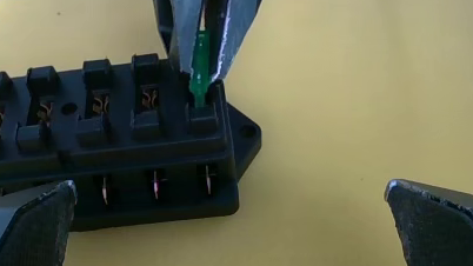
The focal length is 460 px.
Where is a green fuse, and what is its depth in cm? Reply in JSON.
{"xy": [201, 59], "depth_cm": 11.9}
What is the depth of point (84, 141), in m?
0.124
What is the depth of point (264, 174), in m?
0.145
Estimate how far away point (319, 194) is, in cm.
13.7
